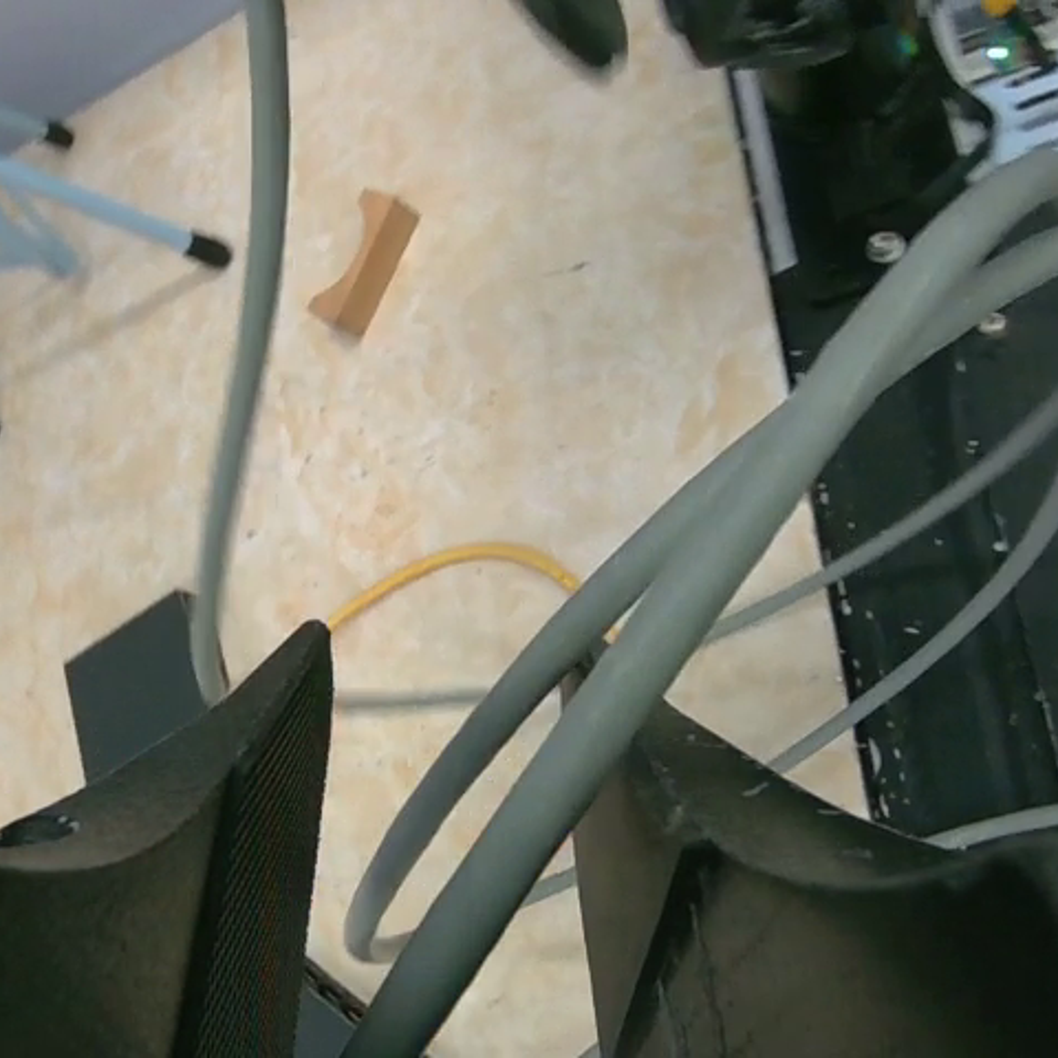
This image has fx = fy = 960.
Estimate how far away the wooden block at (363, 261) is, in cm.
52.0
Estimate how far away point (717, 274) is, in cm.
43.5
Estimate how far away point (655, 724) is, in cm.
10.4
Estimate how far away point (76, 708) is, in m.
0.56
